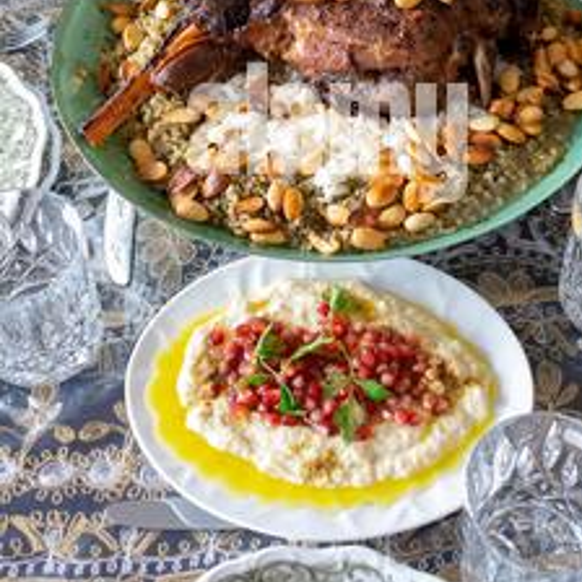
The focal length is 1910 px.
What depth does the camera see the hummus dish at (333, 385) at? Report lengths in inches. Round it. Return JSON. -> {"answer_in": 42}
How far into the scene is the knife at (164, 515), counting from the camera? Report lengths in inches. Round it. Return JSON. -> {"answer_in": 41}
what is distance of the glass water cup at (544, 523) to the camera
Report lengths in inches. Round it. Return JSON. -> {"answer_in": 40}
